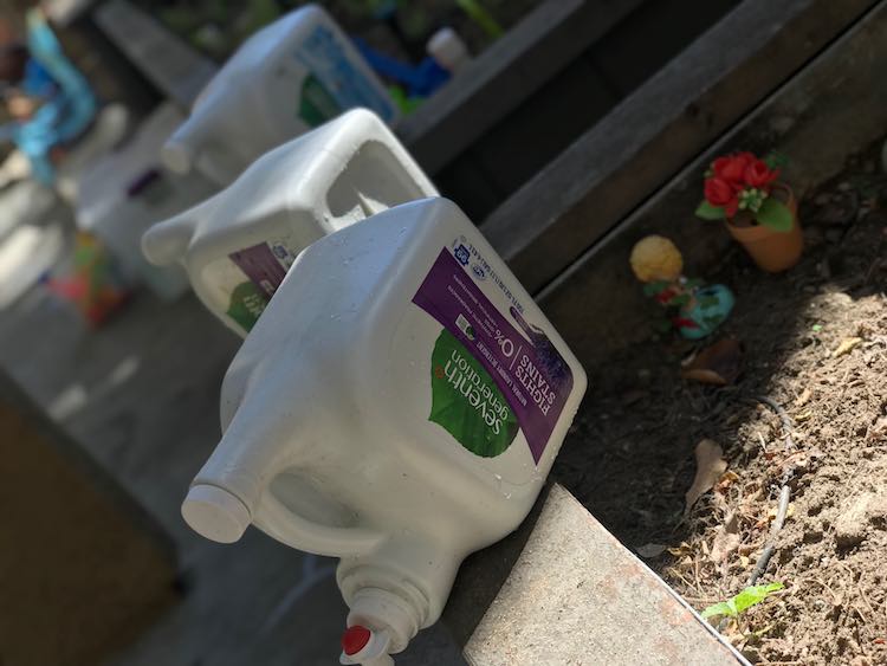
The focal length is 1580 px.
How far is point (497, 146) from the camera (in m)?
1.526
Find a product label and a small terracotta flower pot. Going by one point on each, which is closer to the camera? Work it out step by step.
Product label: at (489, 366), depth ≈ 99.9 cm
Small terracotta flower pot: at (770, 239), depth ≈ 113.8 cm
Compare the depths: 99.9 < 113.8
Closer to the camera: product label
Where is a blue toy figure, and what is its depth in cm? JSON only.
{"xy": [679, 288], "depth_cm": 116.6}
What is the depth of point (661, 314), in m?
1.202
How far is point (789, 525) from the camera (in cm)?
99.3
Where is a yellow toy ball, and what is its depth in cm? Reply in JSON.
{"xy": [656, 259], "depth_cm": 115.9}
